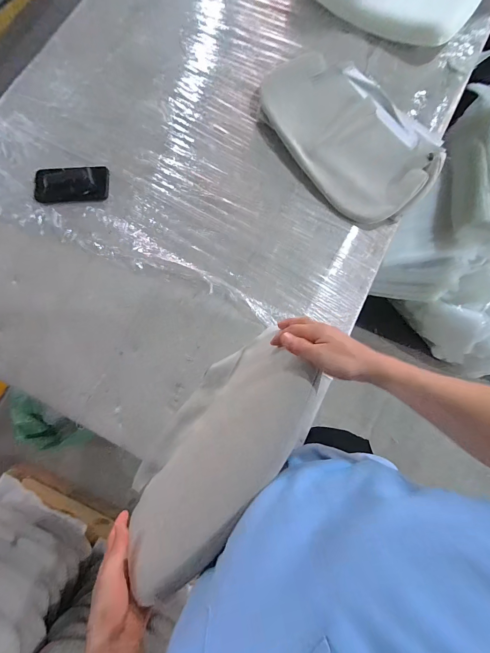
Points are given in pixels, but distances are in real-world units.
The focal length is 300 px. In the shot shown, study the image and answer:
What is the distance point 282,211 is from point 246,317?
0.868 ft

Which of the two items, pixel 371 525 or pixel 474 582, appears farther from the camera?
pixel 371 525

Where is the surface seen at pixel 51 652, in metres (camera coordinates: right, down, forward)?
(-0.506, 0.852, 0.773)

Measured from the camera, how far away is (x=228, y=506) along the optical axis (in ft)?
1.272

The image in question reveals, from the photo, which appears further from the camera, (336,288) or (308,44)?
(308,44)

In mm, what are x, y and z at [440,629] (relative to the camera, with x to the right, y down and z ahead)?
(100, 156, 152)

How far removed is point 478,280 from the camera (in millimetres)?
1081

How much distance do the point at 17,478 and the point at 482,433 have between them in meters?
1.547

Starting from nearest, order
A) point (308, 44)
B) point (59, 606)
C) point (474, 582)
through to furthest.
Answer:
point (474, 582) → point (308, 44) → point (59, 606)

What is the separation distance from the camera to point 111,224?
26.02 inches

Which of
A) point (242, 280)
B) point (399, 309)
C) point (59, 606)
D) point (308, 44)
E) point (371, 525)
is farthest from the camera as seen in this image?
point (399, 309)

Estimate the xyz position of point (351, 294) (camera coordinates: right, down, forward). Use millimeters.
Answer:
(232, -69, 648)

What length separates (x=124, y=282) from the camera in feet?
2.092

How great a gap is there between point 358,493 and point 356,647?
135 millimetres

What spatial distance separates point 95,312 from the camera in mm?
615

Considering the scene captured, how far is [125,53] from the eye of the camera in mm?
755

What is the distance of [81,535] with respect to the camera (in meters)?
1.105

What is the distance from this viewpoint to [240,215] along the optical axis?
2.204 ft

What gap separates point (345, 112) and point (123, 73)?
563 mm

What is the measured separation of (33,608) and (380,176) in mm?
1405

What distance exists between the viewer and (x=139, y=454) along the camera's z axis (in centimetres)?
57.2

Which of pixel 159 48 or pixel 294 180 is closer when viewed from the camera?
pixel 294 180

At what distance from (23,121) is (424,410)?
3.352 ft
